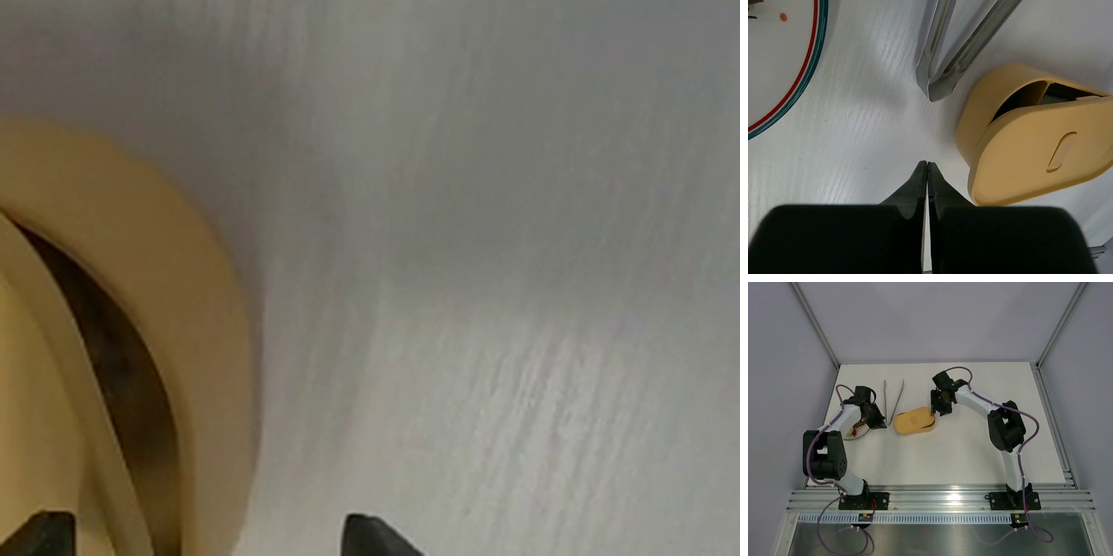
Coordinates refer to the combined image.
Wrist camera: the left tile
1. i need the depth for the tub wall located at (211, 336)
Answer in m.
0.166
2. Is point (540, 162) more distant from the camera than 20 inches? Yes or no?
No.
